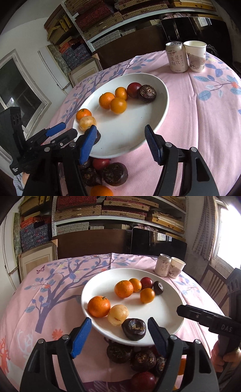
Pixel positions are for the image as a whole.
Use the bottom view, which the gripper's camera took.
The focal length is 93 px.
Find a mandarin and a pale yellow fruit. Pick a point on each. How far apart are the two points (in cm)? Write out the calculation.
Mandarin: at (99, 306), depth ≈ 16.2 cm
Pale yellow fruit: at (118, 315), depth ≈ 15.2 cm
Gap across the image ≈ 3.7 cm
Depth gap = 16.2 − 15.2 = 1.0 cm
Distance = √(gap across the image² + depth gap²) = √(3.7² + 1.0²) = 3.8 cm
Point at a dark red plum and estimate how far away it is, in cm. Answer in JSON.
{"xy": [146, 283], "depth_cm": 25.2}
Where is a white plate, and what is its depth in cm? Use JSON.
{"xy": [164, 310], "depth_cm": 21.6}
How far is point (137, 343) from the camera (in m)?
0.124
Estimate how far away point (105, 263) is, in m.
0.397
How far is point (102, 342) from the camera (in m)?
0.154
